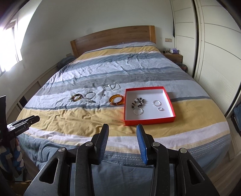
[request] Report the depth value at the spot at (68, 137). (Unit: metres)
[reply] About 0.349 metres from the camera.
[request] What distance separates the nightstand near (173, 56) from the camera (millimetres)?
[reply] I'd say 1455 millimetres.
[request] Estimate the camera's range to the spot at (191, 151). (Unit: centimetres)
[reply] 22.3 centimetres from the camera.
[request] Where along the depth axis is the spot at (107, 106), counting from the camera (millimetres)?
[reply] Maybe 472 millimetres.
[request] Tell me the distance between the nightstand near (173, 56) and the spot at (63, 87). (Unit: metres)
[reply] Around 1.863 metres, point to point.
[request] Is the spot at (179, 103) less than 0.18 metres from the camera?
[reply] nope
